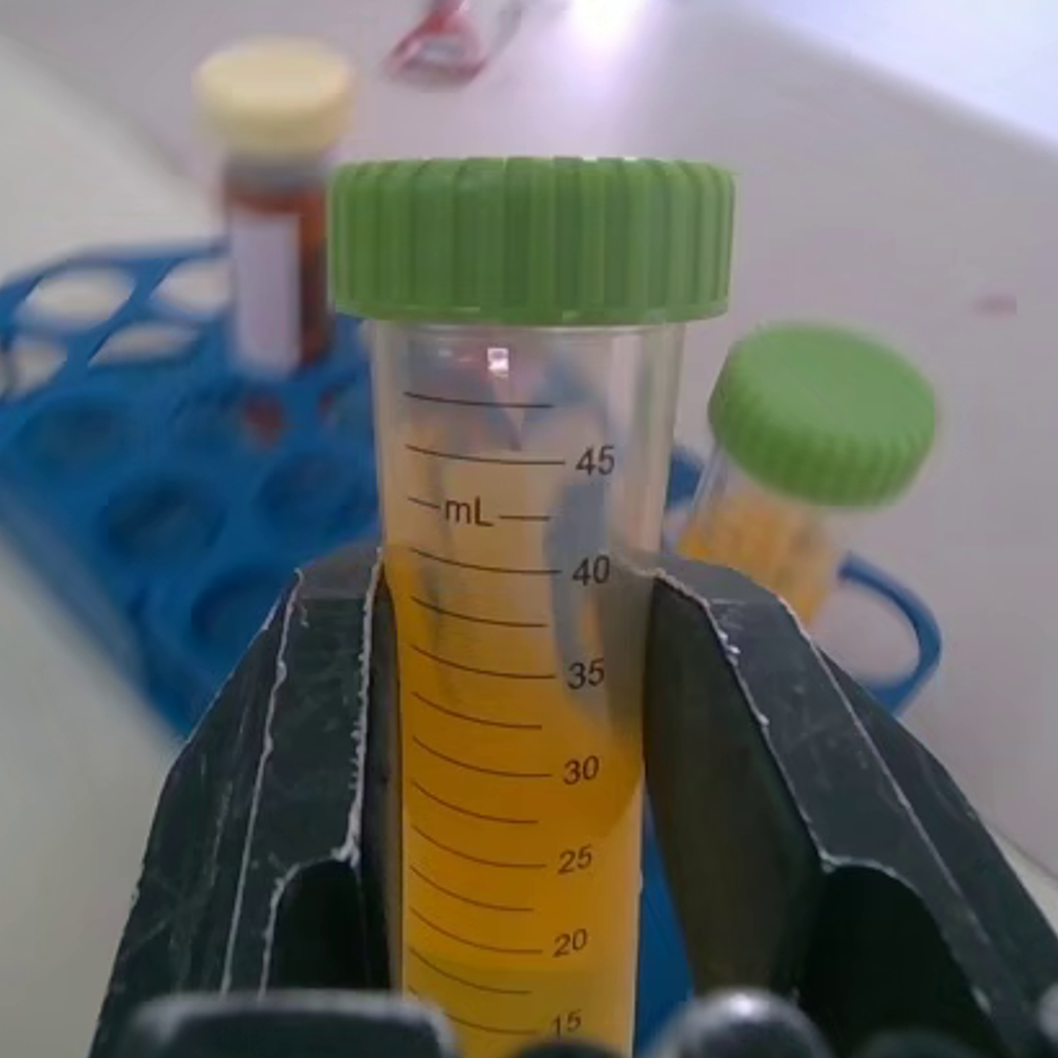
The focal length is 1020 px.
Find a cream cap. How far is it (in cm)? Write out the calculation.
Location: (274, 96)
Opposite edges: (197, 98), (352, 98)
Apparent size = 352 - 197 = 155 px
Real size ≈ 3.4 cm
Depth = focal length * real size / apparent size = 1020 * 3.4 / 155 = 22.4 cm
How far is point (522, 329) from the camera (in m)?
0.078
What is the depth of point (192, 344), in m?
0.292
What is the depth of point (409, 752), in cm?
9.5
